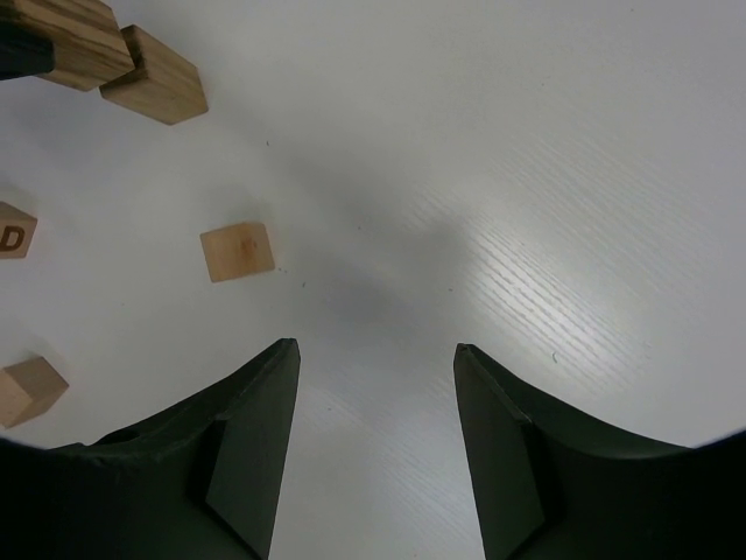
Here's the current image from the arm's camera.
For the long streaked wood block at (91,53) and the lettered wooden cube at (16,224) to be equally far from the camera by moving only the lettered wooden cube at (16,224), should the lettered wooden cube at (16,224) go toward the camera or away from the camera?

Toward the camera.

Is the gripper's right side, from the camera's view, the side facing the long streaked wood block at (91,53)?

No.

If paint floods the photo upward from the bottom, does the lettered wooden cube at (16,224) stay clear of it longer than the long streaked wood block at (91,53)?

No.

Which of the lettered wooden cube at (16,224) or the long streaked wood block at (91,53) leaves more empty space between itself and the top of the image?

The lettered wooden cube.

